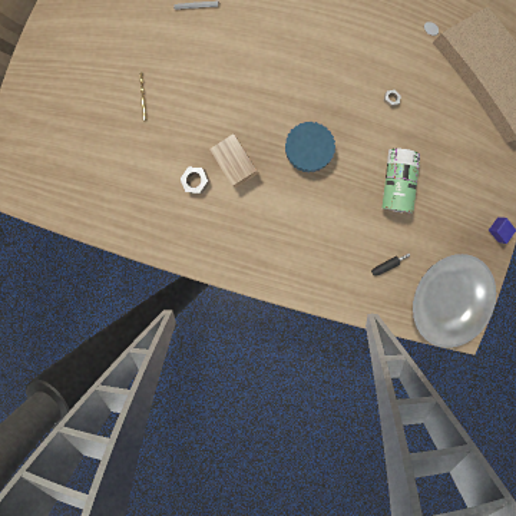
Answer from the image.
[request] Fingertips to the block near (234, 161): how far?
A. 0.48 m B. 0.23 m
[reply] B
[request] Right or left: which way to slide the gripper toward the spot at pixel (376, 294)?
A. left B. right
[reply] B
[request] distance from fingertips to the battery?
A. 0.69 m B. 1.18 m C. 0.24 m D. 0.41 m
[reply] C
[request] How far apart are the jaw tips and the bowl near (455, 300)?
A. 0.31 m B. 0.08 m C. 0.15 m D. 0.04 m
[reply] A
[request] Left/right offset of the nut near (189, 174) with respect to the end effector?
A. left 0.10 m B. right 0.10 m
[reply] A
